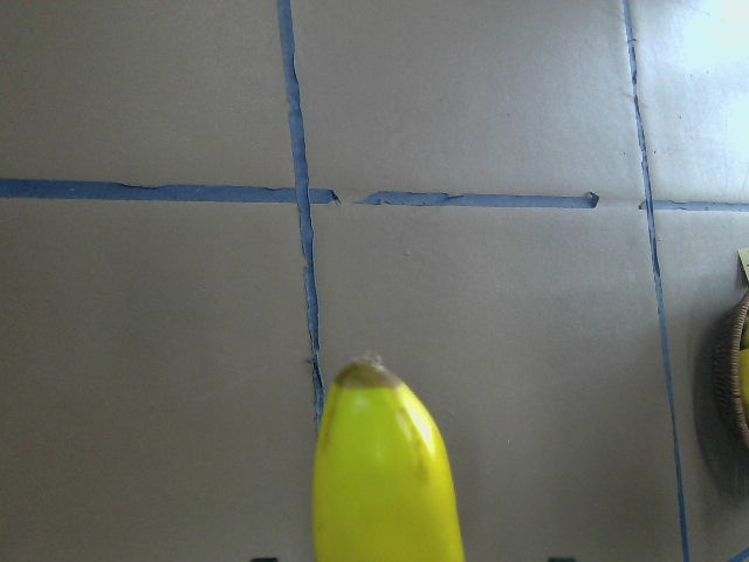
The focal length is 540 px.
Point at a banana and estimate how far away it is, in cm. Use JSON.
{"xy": [383, 494], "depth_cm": 12.8}
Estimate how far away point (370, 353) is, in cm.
38.1
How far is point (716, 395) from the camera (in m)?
0.600
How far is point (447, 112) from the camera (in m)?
0.437
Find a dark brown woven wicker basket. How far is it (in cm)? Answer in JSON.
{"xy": [727, 385], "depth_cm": 57.1}
